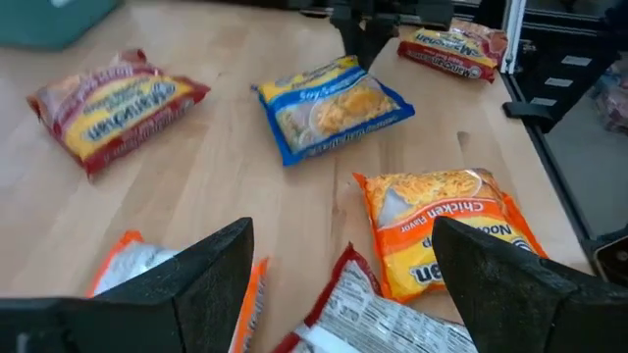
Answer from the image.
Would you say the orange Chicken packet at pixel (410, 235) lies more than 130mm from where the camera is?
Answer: Yes
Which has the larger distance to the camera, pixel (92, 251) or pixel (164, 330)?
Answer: Probably pixel (92, 251).
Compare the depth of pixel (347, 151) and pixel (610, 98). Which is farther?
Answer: Pixel (610, 98).
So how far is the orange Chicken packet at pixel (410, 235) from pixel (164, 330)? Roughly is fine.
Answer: The distance is about 218mm.
